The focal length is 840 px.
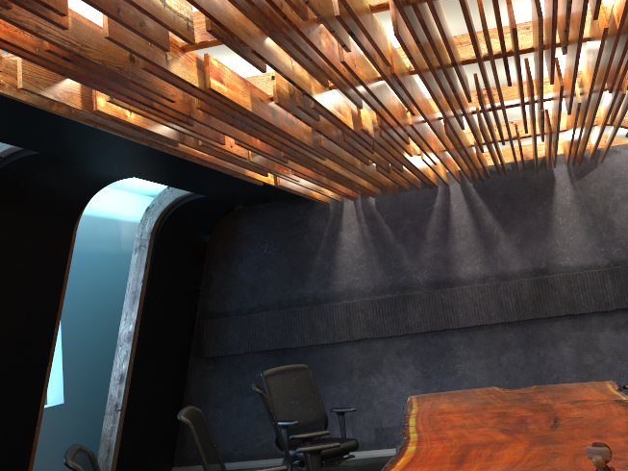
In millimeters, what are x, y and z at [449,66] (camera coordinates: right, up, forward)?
(844, 1036, 5154)

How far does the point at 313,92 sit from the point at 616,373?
6.13 metres

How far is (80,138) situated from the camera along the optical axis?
5.94 m

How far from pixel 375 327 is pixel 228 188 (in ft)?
8.60

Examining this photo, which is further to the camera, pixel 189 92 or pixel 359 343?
pixel 359 343

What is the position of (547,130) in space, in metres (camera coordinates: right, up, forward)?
(2.12, 0.95, 7.66)

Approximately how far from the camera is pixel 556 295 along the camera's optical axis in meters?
9.90

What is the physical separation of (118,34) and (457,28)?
3.22m

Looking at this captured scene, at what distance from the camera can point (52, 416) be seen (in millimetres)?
9432

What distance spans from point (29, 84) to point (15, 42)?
2.35 ft

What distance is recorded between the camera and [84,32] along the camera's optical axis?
381 centimetres

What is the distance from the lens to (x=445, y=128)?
684 centimetres

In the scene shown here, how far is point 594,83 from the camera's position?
18.6 ft

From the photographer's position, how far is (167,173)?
25.3 ft

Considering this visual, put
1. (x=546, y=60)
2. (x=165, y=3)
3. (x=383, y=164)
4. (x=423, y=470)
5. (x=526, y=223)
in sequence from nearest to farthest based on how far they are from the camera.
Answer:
(x=165, y=3), (x=423, y=470), (x=546, y=60), (x=383, y=164), (x=526, y=223)

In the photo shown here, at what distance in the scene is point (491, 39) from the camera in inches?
209

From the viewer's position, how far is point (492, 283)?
1009 centimetres

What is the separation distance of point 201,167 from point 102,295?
12.2 feet

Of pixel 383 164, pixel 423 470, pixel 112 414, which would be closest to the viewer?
pixel 423 470

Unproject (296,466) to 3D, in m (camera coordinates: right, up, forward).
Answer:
(-0.15, -1.91, 7.63)

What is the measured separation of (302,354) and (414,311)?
146 cm

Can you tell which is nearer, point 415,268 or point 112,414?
point 112,414

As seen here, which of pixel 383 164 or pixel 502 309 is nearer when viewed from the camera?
pixel 383 164
